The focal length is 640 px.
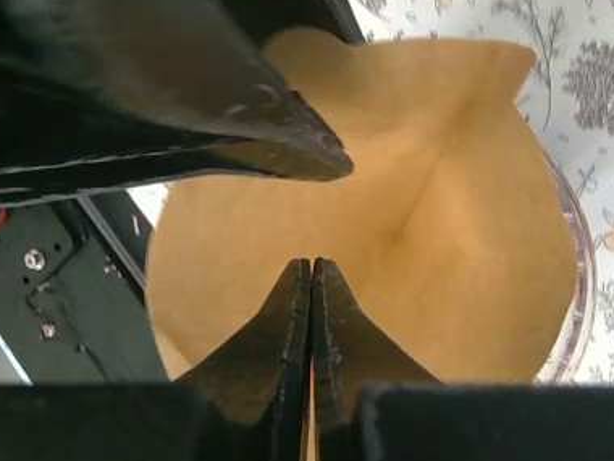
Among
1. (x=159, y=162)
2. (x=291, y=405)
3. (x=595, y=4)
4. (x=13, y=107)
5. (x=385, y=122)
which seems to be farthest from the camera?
(x=595, y=4)

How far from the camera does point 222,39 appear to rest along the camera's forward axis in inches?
3.25

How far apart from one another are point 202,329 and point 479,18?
27.0 cm

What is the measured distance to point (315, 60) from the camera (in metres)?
0.145

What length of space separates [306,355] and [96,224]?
400mm

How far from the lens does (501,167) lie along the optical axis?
145 mm

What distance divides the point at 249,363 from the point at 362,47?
8.8cm

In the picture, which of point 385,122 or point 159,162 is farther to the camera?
point 385,122

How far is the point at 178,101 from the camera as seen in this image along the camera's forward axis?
0.261ft

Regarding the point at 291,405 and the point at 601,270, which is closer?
the point at 291,405

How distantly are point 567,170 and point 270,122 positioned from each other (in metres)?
0.289

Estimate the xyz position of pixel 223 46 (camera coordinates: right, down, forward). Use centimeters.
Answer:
(-1.1, -2.4, 8.3)

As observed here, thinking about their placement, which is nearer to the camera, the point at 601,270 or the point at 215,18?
the point at 215,18

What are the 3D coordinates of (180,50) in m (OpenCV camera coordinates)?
(-0.015, -0.021, 0.075)

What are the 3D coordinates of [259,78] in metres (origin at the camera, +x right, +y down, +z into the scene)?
(-0.007, -0.023, 0.094)

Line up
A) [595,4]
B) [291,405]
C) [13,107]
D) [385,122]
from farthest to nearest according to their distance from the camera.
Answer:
[595,4] > [385,122] > [13,107] > [291,405]

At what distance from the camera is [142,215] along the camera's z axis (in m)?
0.448

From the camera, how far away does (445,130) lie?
152mm

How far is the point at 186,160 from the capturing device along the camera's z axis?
0.124m

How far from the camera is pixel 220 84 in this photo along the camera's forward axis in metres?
0.085

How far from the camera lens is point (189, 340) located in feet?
0.516

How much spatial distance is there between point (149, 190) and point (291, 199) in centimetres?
30.0

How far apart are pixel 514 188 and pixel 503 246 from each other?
14mm
